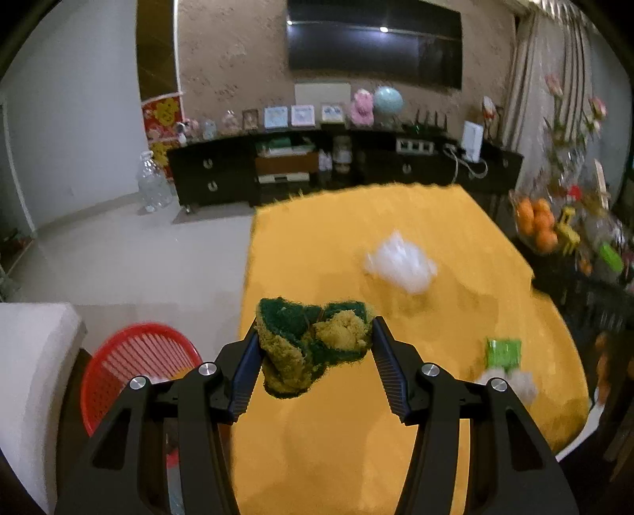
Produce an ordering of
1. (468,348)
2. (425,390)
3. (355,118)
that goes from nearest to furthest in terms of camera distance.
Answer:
(425,390), (468,348), (355,118)

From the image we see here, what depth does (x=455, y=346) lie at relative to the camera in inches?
10.28

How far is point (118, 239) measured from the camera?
1198 mm

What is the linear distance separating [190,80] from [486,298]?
189.4cm

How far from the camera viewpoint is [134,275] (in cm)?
94.4

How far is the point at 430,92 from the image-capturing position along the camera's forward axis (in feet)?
4.359

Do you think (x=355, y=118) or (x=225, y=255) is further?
(x=355, y=118)

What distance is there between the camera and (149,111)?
1.179 m

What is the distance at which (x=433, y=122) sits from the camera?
133.0 cm

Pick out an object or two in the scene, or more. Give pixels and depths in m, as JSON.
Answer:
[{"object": "crumpled scouring sponge", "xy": [312, 344], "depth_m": 0.095}, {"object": "yellow tablecloth", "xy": [396, 435], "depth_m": 0.187}, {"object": "red basket", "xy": [131, 364], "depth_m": 0.268}]

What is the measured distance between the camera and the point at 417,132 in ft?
3.805

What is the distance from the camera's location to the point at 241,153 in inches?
45.91

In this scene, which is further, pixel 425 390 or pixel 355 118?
pixel 355 118

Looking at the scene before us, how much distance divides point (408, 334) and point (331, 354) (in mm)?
223

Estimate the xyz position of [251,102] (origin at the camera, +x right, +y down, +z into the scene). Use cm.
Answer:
(-43.6, -106.8, 132.8)

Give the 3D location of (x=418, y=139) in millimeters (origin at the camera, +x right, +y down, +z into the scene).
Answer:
(562, -691, 1154)

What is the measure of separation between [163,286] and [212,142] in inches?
30.21

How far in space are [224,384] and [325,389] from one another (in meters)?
0.192
